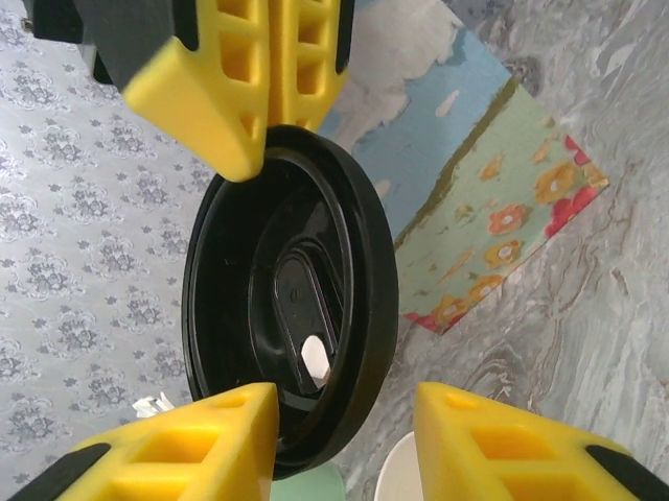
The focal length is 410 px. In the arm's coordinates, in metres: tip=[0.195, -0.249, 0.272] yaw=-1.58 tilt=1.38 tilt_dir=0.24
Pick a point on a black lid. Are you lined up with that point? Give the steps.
Black lid: at (298, 292)
Where the gripper would land if it went straight down: (345, 405)
Offset right in the picture ~ -0.007 m
Offset up in the picture ~ 0.033 m
Picture right, in the arm's axes = (cos(yaw), sin(yaw)) = (cos(-1.58), sin(-1.58)) = (-0.009, -1.000)
Picture up, in the arm's axes = (-sin(yaw), cos(yaw)) = (1.000, -0.009)
Move = offset right * picture right + offset up * picture up = -0.007 * (-0.009, -1.000) + 0.033 * (1.000, -0.009) = (0.033, 0.007) m
New position = tip + move = (0.195, -0.249) + (0.033, 0.007) = (0.228, -0.242) m
Length of the move = sqrt(0.033**2 + 0.007**2) = 0.034 m
Lined up (within 0.02 m)? 0.034 >= 0.02, so no
